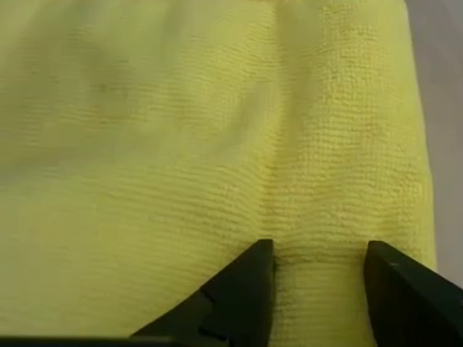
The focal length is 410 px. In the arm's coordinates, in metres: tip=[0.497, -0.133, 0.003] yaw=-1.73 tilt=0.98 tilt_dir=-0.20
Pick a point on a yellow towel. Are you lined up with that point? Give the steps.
Yellow towel: pixel (317, 231)
Going straight down, the gripper lands at: (319, 262)
Error right in the picture ≈ -0.001 m
Error up in the picture ≈ 0.007 m
Picture right, in the arm's axes = (cos(yaw), sin(yaw)) = (cos(-1.73), sin(-1.73)) = (-0.159, -0.987)
Picture up, in the arm's axes = (-sin(yaw), cos(yaw)) = (0.987, -0.159)
Move = error right × picture right + error up × picture up = -0.001 × (-0.159, -0.987) + 0.007 × (0.987, -0.159) = (0.007, 0.000) m
New position = tip + move = (0.497, -0.133) + (0.007, 0.000) = (0.504, -0.133) m
Distance to move = √(0.007² + 0.000²) = 0.007 m
Lined up (within 0.02 m)? 0.007 < 0.02, so yes
